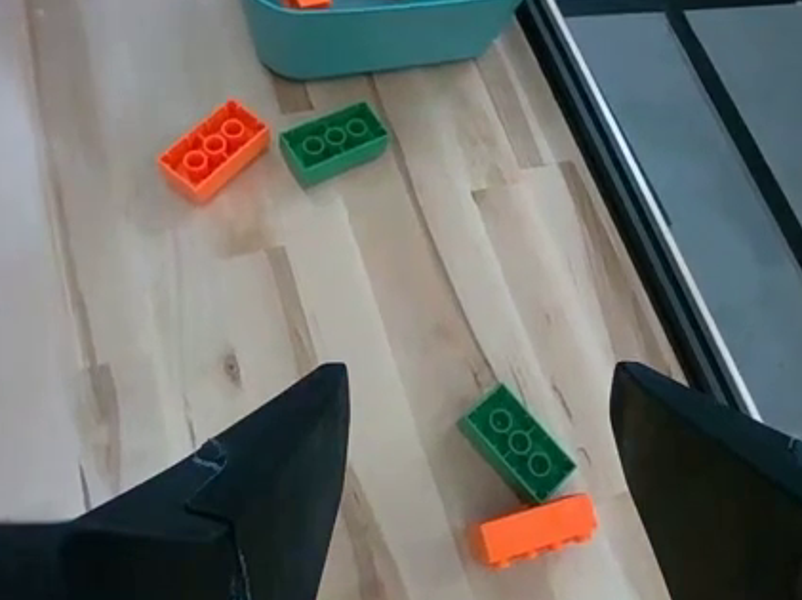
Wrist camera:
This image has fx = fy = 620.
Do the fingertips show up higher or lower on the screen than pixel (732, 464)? Higher
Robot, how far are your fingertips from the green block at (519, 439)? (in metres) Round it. About 0.26 m
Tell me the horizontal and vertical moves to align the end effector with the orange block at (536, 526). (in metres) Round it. Right by 0.04 m / down by 0.18 m
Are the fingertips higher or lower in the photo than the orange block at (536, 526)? Higher
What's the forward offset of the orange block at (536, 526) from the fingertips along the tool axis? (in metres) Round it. About 0.16 m
